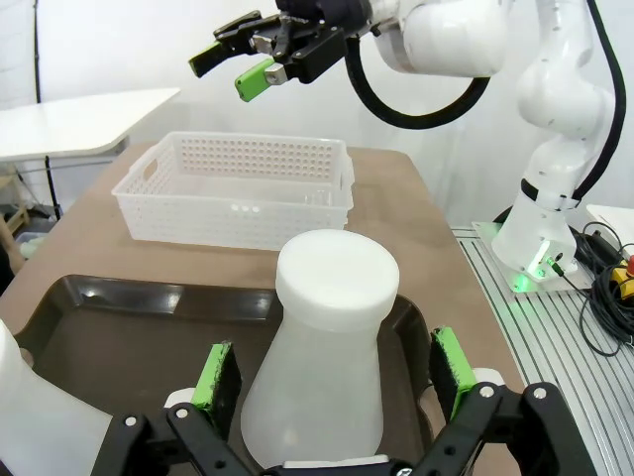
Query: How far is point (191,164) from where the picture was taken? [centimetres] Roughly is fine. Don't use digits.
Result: fifty-six centimetres
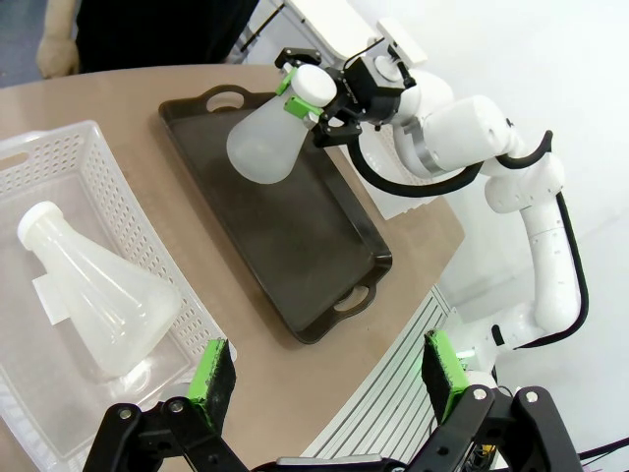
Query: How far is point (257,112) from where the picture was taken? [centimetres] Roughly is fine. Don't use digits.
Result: forty-one centimetres
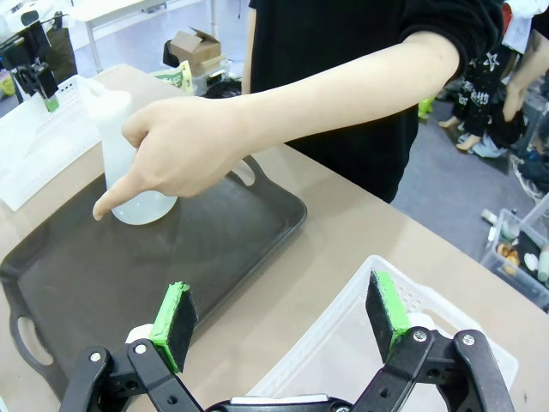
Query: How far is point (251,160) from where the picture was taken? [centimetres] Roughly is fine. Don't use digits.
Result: forty-four centimetres
